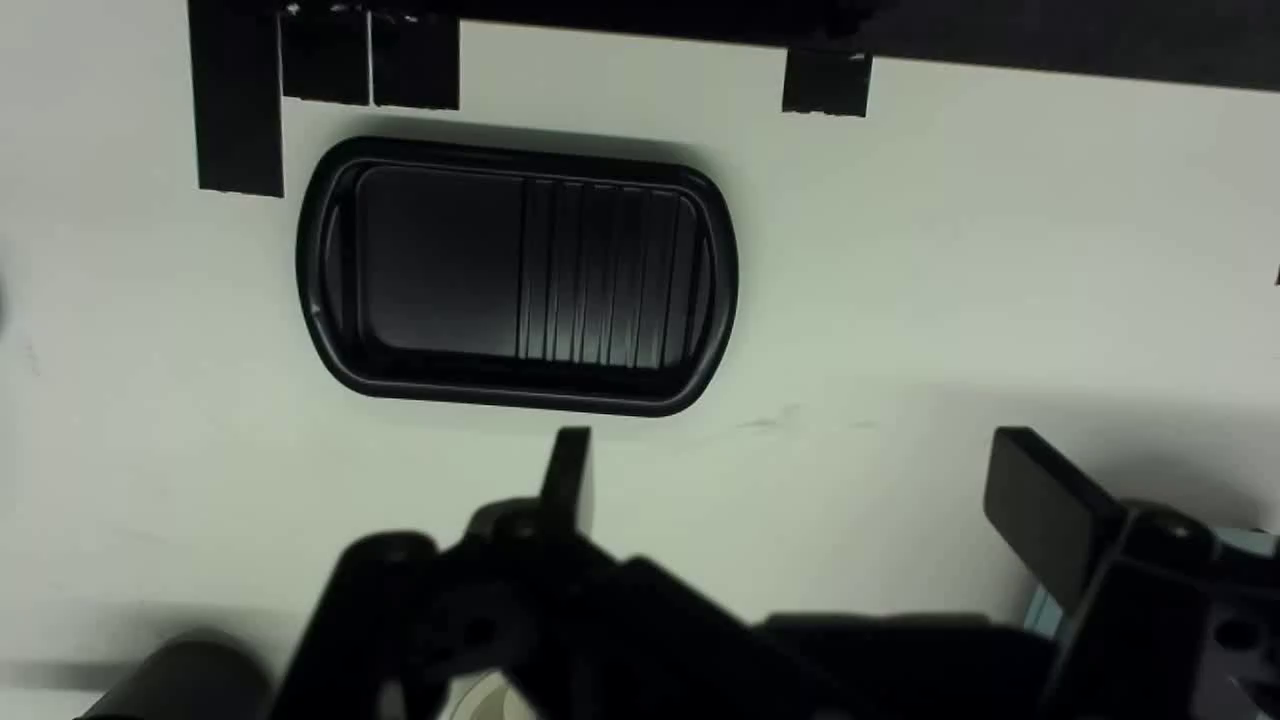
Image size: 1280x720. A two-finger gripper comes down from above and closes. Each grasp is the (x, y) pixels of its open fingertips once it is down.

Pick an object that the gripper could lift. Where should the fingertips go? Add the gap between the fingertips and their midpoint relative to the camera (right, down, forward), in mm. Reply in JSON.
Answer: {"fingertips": [[518, 413], [521, 353]], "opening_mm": 42, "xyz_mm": [-81, 13, 477]}

